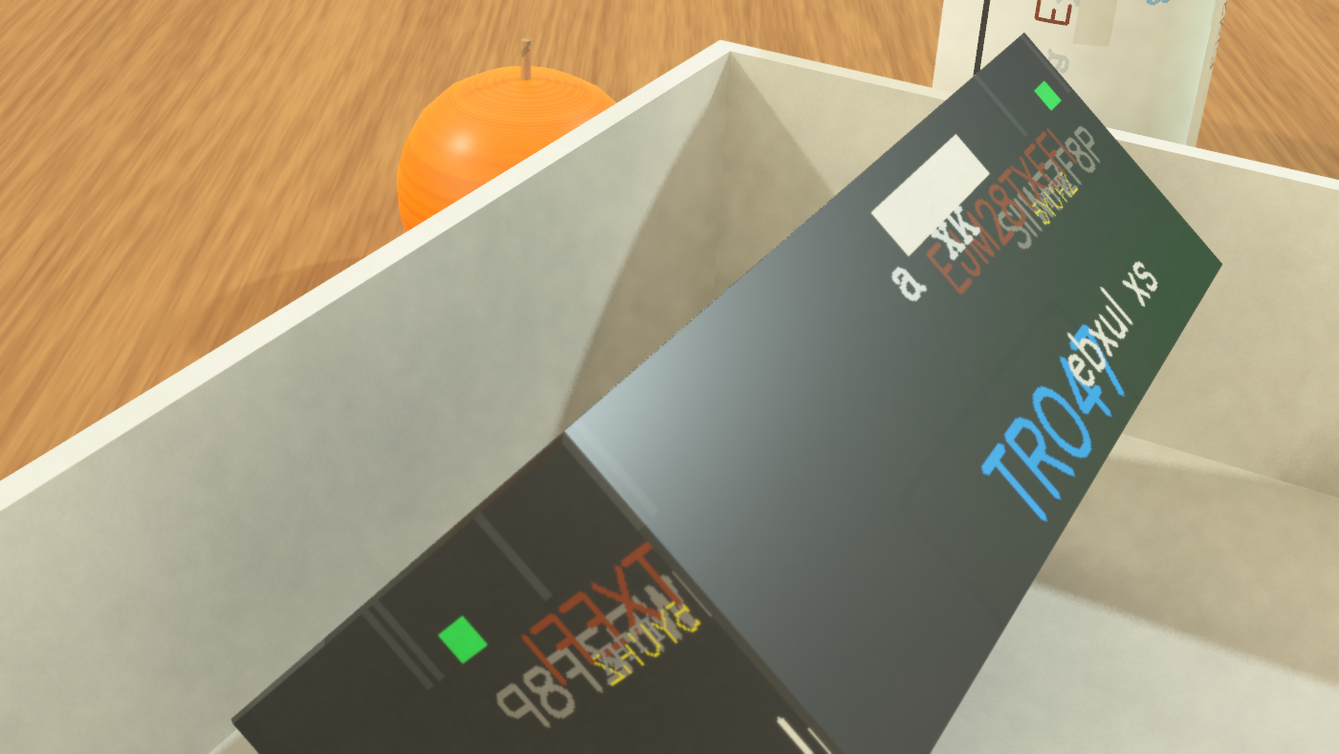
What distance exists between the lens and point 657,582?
0.655 feet

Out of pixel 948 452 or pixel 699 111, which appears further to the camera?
pixel 699 111

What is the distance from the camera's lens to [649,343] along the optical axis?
0.420 metres

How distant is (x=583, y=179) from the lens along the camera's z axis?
1.199ft

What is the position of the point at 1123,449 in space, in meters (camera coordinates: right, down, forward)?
(0.107, 0.017, 0.402)

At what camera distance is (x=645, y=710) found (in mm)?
210

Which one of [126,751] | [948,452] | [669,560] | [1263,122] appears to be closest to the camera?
[669,560]

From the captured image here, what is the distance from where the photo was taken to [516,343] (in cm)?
35.9

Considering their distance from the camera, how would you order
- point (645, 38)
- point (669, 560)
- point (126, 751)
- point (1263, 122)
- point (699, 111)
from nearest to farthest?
point (669, 560) < point (126, 751) < point (699, 111) < point (1263, 122) < point (645, 38)

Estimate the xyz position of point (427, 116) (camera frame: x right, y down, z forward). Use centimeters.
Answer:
(-6.1, -6.6, 43.1)

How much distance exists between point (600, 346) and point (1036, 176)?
0.128 meters

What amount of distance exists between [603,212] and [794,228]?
0.067 m

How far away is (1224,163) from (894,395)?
162 mm

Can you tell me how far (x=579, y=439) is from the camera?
0.650 ft

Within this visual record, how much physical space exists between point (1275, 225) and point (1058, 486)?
0.144 meters

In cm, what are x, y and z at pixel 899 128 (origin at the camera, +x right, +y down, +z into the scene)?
(5.4, -5.8, 40.1)

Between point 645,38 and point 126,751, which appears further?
point 645,38

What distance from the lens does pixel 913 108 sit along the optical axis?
1.303 ft

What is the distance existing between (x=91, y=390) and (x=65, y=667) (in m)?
0.160

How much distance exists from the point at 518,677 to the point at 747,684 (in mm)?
34

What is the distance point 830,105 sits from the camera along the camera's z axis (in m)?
0.407

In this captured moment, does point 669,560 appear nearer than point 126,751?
Yes

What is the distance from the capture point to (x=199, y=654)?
290mm
